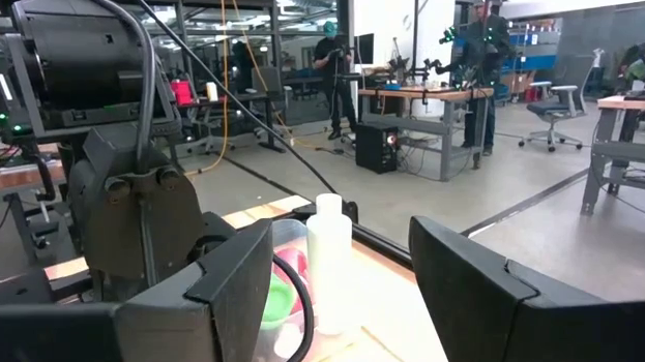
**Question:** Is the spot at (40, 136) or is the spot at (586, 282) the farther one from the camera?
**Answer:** the spot at (586, 282)

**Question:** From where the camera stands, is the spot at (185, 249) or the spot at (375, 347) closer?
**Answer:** the spot at (185, 249)

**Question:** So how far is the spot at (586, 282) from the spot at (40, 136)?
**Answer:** 228.0cm

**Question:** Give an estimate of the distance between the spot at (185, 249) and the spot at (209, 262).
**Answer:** 14.0cm

